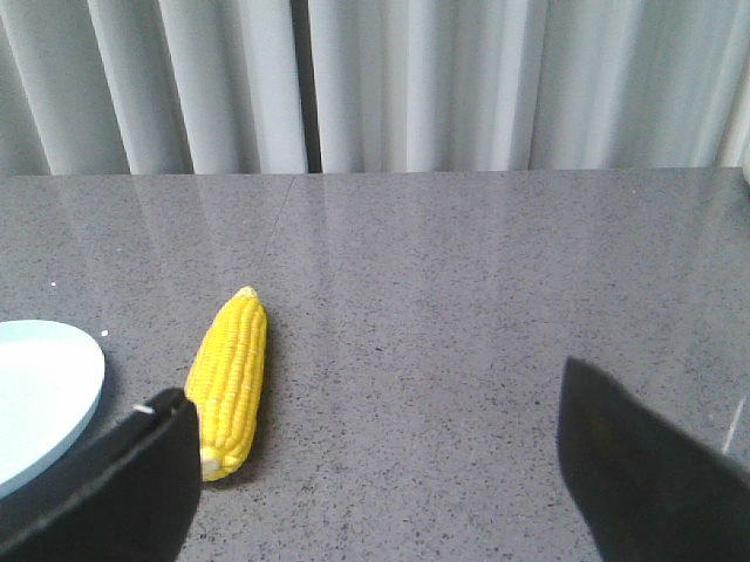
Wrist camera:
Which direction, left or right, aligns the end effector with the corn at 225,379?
left

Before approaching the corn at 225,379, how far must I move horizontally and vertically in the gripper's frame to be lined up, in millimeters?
left: 98 mm, down: 127 mm

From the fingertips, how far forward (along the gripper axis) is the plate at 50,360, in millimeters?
298 mm

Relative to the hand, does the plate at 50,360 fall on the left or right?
left

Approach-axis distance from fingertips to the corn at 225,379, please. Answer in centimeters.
22.4 cm

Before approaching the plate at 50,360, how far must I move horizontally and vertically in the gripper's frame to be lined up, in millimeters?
left: 254 mm, down: 155 mm

